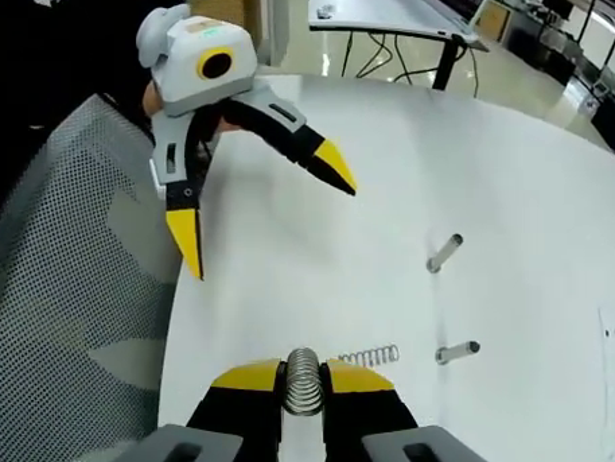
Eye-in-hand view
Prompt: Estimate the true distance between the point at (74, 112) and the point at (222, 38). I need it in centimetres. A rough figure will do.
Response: 15

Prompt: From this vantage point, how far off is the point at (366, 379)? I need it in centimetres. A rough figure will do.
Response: 9

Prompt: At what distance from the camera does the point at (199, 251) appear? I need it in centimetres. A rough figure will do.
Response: 18

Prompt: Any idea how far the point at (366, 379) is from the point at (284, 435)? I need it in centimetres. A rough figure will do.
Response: 16

